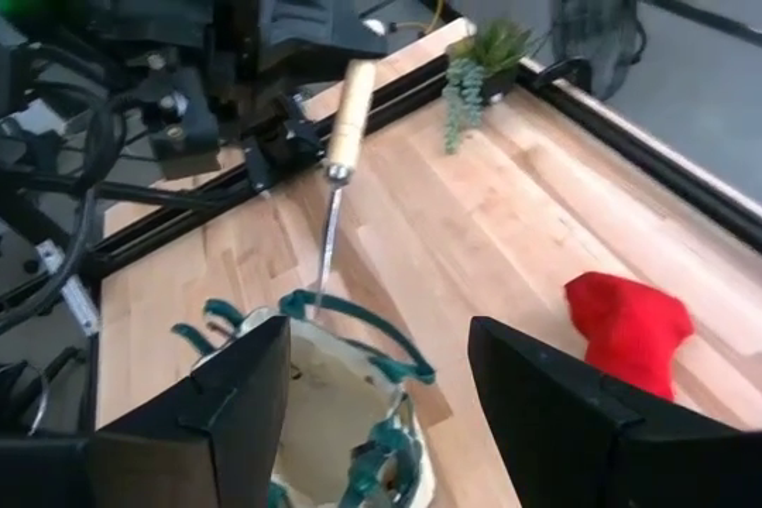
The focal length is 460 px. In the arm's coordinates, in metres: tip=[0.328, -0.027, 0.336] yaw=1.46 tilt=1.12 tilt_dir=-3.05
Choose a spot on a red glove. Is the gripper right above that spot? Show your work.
Red glove: at (632, 319)
Spot straight below the gripper: below the picture
Error right in the picture ≈ 0.122 m
Error up in the picture ≈ 0.144 m
Picture right, in the arm's axes = (cos(yaw), sin(yaw)) = (cos(1.46), sin(1.46)) = (0.111, 0.994)
Picture up, in the arm's axes = (-sin(yaw), cos(yaw)) = (-0.994, 0.111)
Move = error right × picture right + error up × picture up = 0.122 × (0.111, 0.994) + 0.144 × (-0.994, 0.111) = (-0.130, 0.137) m
New position = tip + move = (0.328, -0.027) + (-0.130, 0.137) = (0.198, 0.110) m
Length of the move = √((-0.130)² + 0.137²) = 0.189 m
Lined up (within 0.02 m)? 0.189 ≥ 0.02, so no
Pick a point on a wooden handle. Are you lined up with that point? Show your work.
Wooden handle: at (346, 136)
Spot straight below the gripper: below the picture
Error right in the picture ≈ -0.028 m
Error up in the picture ≈ 0.154 m
Picture right, in the arm's axes = (cos(yaw), sin(yaw)) = (cos(1.46), sin(1.46)) = (0.111, 0.994)
Picture up, in the arm's axes = (-sin(yaw), cos(yaw)) = (-0.994, 0.111)
Move = error right × picture right + error up × picture up = -0.028 × (0.111, 0.994) + 0.154 × (-0.994, 0.111) = (-0.156, -0.011) m
New position = tip + move = (0.328, -0.027) + (-0.156, -0.011) = (0.172, -0.038) m
Length of the move = √((-0.156)² + (-0.011)²) = 0.156 m
Lined up (within 0.02 m)? 0.156 ≥ 0.02, so no
